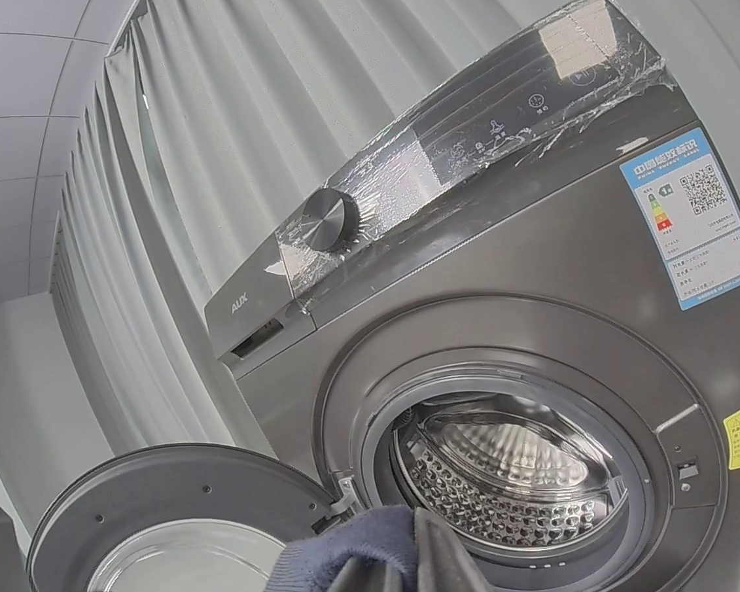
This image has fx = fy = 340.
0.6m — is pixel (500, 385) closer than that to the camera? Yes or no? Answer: Yes.
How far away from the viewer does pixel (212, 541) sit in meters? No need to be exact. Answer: Roughly 0.31m from the viewpoint.
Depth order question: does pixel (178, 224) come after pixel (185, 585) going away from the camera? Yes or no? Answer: Yes.
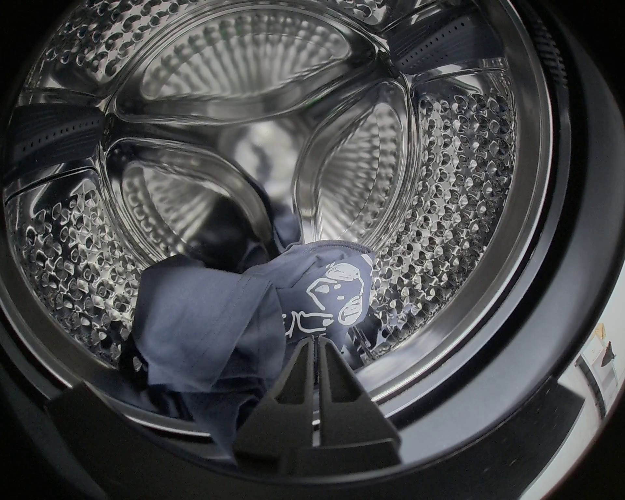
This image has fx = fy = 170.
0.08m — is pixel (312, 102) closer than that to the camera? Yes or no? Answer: No.
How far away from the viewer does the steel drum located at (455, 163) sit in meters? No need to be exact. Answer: Roughly 0.18m from the viewpoint.
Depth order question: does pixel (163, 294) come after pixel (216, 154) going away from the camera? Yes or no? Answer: No.
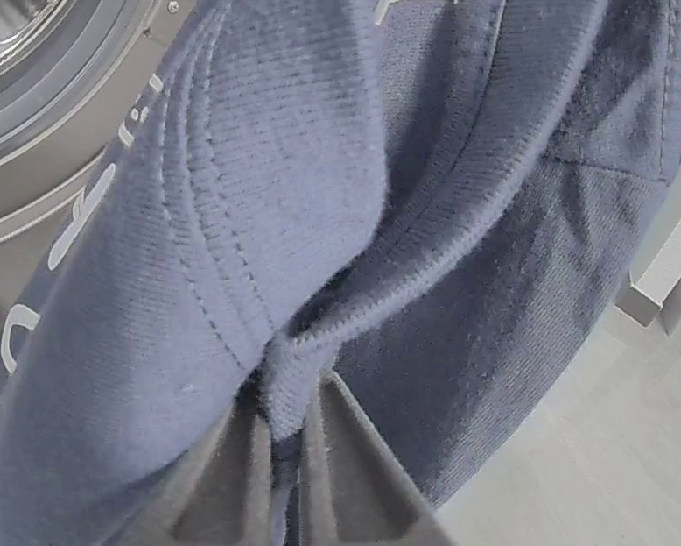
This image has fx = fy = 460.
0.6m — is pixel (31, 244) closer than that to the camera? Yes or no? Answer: Yes.
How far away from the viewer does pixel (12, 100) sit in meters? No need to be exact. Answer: Roughly 0.22m from the viewpoint.
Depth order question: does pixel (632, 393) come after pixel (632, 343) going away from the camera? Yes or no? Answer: No.
